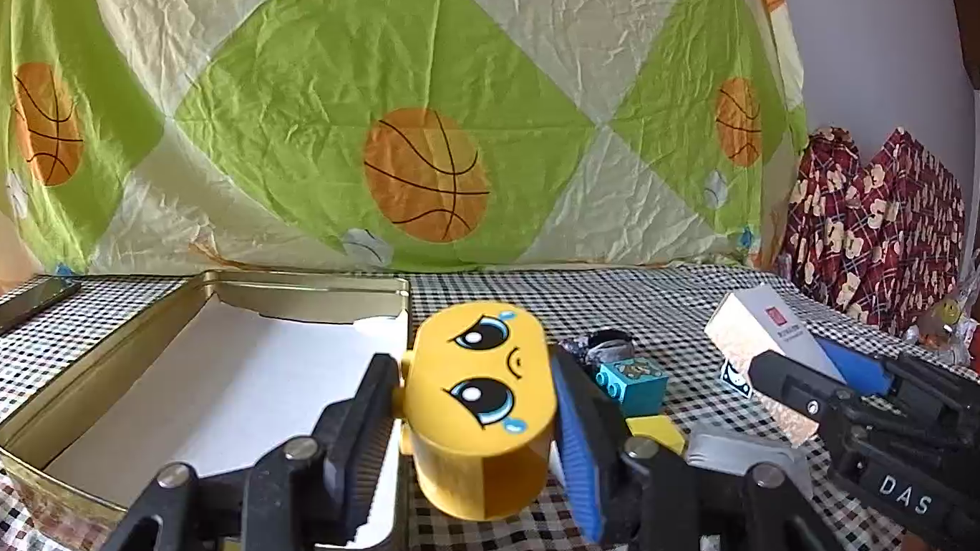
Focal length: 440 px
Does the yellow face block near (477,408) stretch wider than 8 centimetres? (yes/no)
no
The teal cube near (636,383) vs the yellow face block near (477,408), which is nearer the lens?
yellow face block
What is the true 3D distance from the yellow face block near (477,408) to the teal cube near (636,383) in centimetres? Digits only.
19.6
